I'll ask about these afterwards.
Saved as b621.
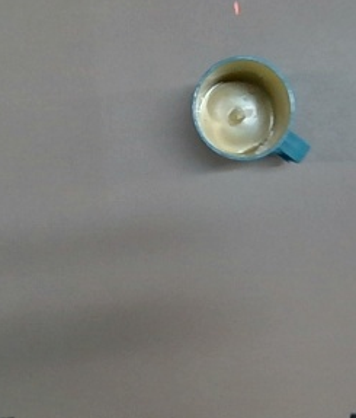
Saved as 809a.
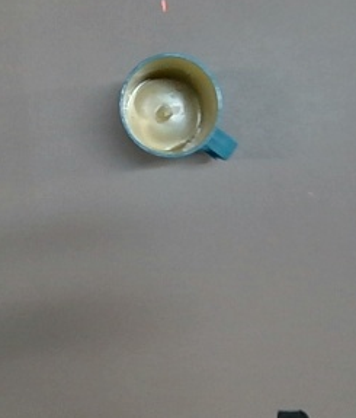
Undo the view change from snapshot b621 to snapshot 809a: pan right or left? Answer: left
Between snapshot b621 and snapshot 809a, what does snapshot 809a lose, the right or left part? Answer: left
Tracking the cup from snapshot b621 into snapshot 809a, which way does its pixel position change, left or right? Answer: left
